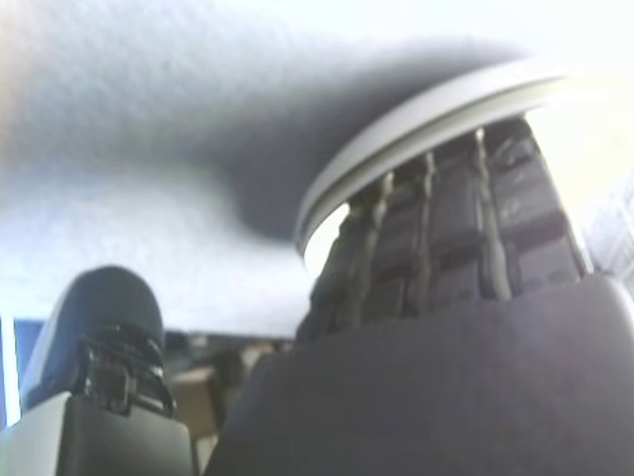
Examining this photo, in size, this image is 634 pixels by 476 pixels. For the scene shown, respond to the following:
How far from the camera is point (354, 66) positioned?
169 millimetres

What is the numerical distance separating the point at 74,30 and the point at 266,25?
0.052 metres

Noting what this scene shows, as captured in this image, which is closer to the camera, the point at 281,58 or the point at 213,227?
the point at 281,58

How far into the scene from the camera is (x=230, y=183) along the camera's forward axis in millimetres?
216

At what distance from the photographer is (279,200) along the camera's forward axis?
0.246m

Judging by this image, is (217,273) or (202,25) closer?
(202,25)

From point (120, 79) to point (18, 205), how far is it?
0.253 ft

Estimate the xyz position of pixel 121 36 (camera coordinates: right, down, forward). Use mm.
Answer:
(-54, -56, 129)

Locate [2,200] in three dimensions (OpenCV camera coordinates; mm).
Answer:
(-117, -14, 177)

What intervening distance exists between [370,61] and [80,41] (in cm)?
9.4

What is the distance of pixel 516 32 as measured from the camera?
177 millimetres

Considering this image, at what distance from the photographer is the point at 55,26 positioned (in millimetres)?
120

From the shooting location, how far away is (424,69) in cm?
18.2

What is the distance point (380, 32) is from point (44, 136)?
0.117m

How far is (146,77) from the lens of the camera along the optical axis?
0.476ft

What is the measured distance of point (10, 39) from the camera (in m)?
0.120

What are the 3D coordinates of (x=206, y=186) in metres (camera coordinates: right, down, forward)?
(-0.050, -0.024, 0.213)

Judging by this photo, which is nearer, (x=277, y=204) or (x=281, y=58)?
(x=281, y=58)

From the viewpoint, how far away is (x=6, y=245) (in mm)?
205

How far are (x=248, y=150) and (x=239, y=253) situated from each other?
0.362 ft

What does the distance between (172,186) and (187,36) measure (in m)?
0.082
